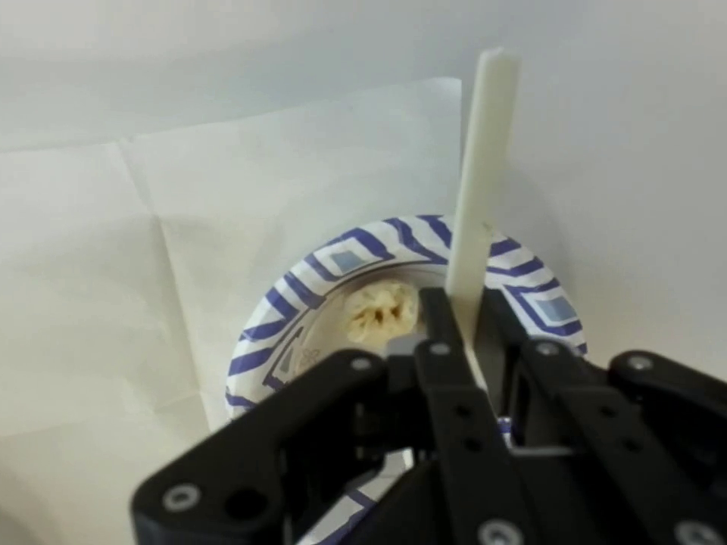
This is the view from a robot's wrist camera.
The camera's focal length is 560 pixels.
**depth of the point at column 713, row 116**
The depth of the point at column 713, row 116 is 26.6 centimeters.

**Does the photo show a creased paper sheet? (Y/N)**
Y.

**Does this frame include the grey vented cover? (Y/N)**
N.

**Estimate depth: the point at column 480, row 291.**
The distance between the lens and the point at column 480, row 291 is 16.4 centimeters.

